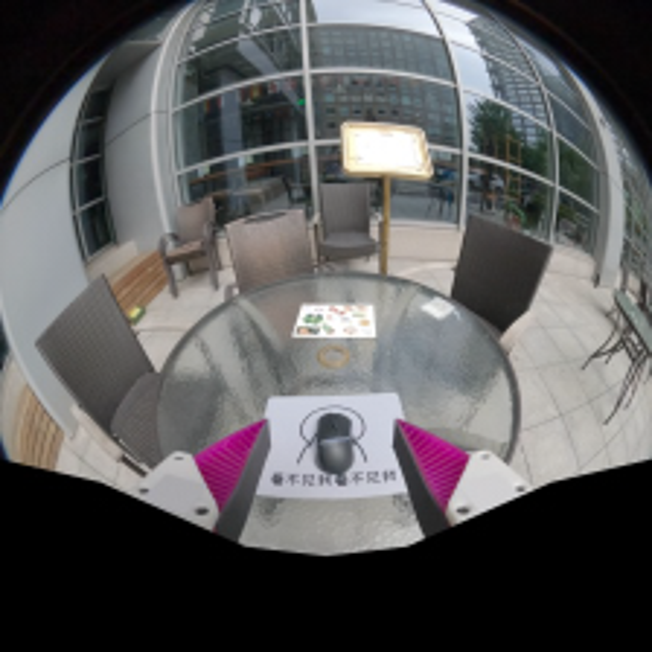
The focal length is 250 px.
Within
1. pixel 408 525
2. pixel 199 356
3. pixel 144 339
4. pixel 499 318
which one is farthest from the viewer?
pixel 144 339

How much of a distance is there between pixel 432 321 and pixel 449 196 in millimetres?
2973

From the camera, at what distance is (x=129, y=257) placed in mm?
2563

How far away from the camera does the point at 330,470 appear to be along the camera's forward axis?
0.358 metres

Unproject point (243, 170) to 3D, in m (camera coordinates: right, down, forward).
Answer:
(-1.057, -1.959, 2.660)

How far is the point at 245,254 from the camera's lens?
1432 mm

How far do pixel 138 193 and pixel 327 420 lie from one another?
3554mm

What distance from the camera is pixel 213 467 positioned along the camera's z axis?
0.093 m

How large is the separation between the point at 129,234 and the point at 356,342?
3658 mm

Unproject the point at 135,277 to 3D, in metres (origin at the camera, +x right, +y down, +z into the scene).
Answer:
(-2.251, -0.556, 2.322)

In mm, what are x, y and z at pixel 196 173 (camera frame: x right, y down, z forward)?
(-1796, -2098, 2696)

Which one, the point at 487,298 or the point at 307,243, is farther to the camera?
the point at 307,243

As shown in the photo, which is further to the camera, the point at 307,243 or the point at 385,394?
the point at 307,243

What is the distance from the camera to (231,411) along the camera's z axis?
0.481 metres

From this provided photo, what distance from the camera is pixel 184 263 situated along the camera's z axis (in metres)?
2.959

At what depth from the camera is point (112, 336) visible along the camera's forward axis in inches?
33.82

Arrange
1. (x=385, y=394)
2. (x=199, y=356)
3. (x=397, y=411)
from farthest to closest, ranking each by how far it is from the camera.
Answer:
(x=199, y=356)
(x=385, y=394)
(x=397, y=411)

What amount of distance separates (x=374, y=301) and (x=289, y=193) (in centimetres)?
265.7

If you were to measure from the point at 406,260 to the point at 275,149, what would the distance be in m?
2.084

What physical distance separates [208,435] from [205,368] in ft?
0.663

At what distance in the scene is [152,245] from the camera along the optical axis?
2674mm

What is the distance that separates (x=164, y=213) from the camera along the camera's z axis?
2.465 metres

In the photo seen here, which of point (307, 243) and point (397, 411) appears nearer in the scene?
point (397, 411)
